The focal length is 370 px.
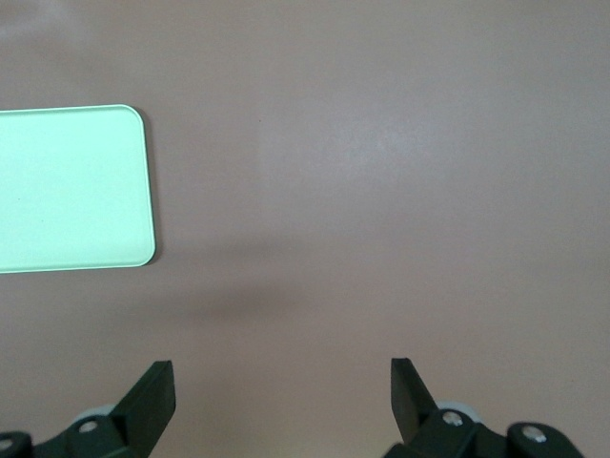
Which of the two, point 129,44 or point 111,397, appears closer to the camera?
point 129,44

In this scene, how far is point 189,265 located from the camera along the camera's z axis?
0.63 m

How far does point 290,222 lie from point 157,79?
0.32m

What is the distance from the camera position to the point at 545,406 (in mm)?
655

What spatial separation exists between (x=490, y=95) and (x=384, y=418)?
582 millimetres

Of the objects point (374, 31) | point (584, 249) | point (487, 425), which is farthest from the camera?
point (487, 425)

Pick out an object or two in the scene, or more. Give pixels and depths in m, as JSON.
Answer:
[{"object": "rectangular pale green tray", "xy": [66, 185], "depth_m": 0.611}]

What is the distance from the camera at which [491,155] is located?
0.60 meters

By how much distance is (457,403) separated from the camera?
2.154ft

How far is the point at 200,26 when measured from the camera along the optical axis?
583 millimetres

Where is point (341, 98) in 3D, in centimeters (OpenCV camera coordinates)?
(5.5, -21.3, 59.5)

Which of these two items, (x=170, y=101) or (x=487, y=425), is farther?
(x=487, y=425)

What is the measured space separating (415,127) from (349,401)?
1.599 ft

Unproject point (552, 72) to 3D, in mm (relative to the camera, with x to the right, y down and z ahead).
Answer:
(393, -253, 586)

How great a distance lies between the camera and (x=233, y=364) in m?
0.65

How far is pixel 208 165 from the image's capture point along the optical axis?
2.001ft

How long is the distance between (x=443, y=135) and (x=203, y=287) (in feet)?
1.56

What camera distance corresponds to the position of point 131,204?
0.62 metres
